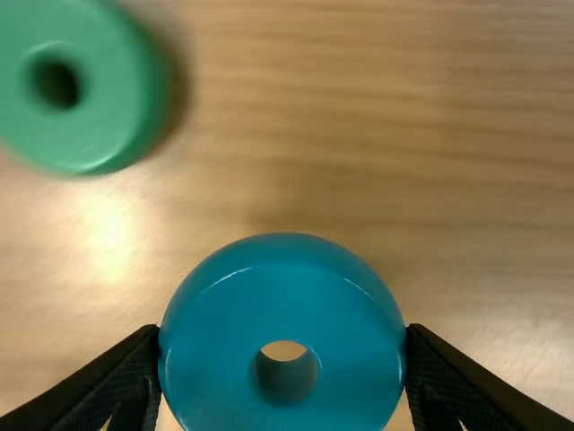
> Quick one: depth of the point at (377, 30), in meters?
Roughly 0.116 meters
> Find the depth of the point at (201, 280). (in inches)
Roughly 3.3 inches
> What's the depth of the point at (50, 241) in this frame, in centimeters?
Roughly 13.7 centimeters
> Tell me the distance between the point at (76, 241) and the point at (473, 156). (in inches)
Roughly 6.1 inches
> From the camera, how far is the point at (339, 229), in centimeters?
Roughly 13.6 centimeters
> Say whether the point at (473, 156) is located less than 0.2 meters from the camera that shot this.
Yes
